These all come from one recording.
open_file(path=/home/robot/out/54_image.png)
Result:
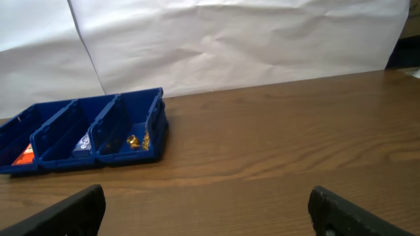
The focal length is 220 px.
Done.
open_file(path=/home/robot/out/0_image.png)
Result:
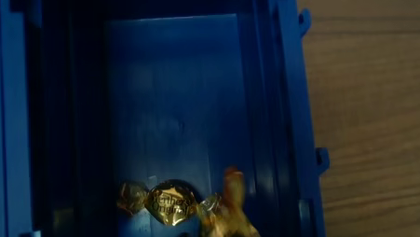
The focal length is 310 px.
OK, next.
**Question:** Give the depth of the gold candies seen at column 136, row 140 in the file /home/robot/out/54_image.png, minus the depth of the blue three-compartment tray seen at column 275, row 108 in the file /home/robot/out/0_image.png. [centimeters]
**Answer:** 30.6 centimetres.

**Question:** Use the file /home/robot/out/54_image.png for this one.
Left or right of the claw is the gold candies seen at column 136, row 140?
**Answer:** Left.

